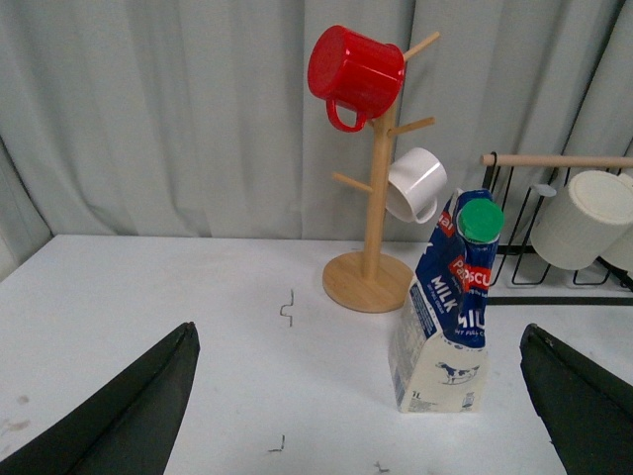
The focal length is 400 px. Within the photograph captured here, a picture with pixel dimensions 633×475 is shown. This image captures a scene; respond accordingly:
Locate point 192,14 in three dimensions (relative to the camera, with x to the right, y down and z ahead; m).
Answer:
(-0.138, -0.254, 0.434)

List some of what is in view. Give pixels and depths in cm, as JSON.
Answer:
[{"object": "milk", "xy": [450, 308], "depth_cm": 31.5}]

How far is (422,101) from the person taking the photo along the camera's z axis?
485 mm

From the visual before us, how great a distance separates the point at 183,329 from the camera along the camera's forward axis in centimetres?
9.3

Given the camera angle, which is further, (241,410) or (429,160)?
(429,160)

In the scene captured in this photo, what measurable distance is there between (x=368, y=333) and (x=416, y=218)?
162 mm

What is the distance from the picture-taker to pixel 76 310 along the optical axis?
1.602ft

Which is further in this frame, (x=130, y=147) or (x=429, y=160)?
(x=130, y=147)

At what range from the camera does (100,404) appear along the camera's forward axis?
0.229 feet

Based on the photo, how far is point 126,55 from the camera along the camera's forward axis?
0.461m

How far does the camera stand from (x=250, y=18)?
44.3cm

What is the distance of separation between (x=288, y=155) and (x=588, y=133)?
401mm

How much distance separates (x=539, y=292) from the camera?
528 millimetres

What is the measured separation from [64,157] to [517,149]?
62.5cm

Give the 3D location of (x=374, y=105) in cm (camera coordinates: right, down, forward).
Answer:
(5.6, -13.4, 38.1)

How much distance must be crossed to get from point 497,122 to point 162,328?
1.640 feet

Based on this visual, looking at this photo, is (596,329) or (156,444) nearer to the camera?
(156,444)

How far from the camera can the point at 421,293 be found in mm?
357
